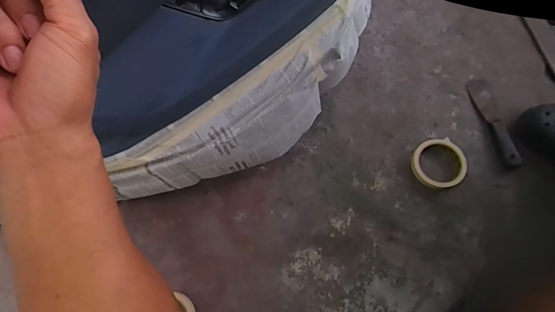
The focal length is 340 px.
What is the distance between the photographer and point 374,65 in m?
0.731

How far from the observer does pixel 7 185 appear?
0.668ft

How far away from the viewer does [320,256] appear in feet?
2.025

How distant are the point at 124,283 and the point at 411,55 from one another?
709 mm

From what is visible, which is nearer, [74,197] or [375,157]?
[74,197]

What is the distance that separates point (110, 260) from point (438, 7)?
2.762 feet

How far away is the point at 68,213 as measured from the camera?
0.700ft

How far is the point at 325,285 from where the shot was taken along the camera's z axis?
600mm

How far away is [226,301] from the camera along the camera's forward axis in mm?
604

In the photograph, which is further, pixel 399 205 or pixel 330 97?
pixel 330 97

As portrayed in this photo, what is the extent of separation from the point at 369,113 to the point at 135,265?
1.858 feet

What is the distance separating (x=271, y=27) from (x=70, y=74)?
0.344 m

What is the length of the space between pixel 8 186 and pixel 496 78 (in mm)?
822

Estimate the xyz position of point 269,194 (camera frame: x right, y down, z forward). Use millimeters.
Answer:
(-16, 75, 657)

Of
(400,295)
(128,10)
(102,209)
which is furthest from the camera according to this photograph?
(400,295)

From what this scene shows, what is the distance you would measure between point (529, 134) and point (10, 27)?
0.785 m

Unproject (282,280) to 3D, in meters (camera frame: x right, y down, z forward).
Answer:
(0.009, 0.225, 0.607)

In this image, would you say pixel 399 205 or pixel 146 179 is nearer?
pixel 146 179

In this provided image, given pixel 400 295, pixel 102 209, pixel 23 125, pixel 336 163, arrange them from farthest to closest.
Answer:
pixel 336 163, pixel 400 295, pixel 102 209, pixel 23 125

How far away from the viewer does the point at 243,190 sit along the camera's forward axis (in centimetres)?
66.2

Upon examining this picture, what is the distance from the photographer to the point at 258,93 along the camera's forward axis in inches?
20.31

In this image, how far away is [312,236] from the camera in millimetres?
628

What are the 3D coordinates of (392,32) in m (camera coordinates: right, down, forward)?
(0.257, -0.278, 0.756)
